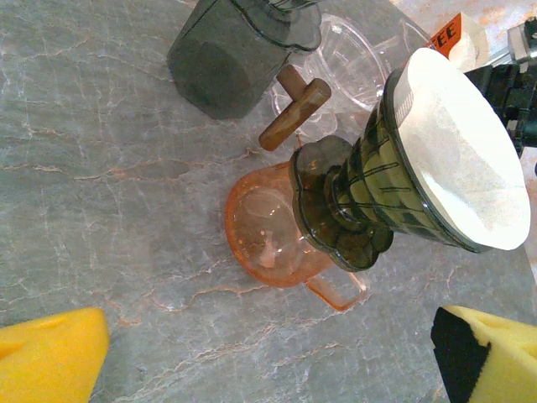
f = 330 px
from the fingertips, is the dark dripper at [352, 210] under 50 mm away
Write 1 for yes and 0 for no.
0

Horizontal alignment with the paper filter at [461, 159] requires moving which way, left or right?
right

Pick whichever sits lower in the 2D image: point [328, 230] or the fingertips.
the fingertips

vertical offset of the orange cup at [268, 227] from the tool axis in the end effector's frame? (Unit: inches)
down: 3.0 in

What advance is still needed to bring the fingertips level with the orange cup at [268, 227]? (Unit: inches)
7.2 in

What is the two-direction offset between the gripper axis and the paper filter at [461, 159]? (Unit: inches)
right: 3.4 in and up: 1.0 in

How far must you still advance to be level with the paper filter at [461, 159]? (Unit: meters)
0.072 m

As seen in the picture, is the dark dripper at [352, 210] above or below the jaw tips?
above

